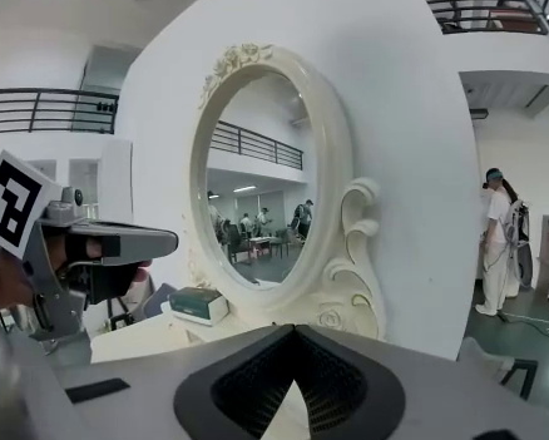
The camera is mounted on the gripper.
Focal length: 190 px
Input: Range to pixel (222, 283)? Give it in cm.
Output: It's about 53.8 cm away.
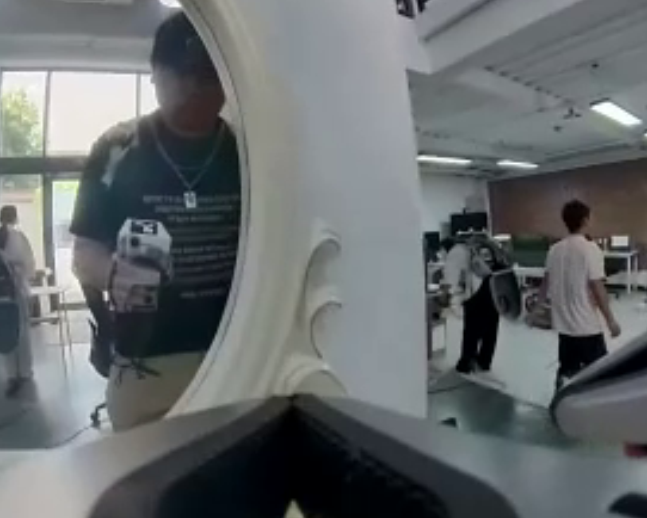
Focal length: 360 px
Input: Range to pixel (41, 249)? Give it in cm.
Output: It's about 26.6 cm away.
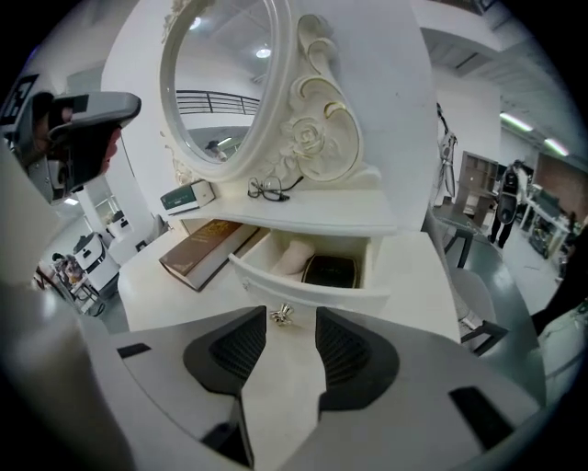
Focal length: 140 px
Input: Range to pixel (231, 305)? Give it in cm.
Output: It's about 18.9 cm away.
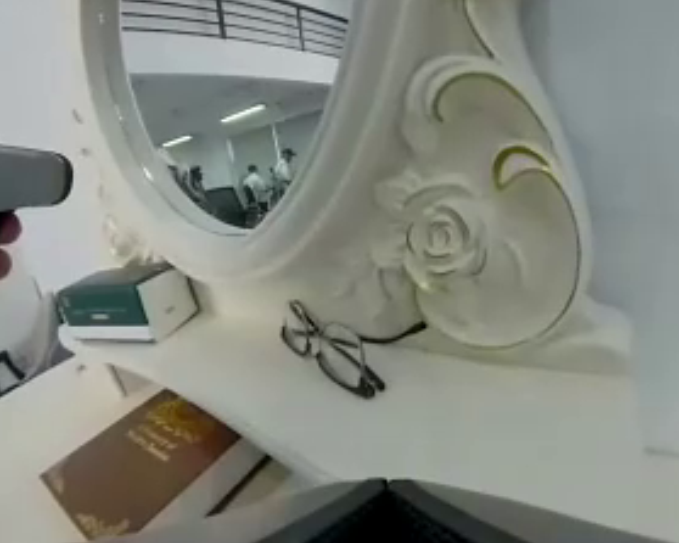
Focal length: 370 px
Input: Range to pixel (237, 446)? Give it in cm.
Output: It's about 28.9 cm away.
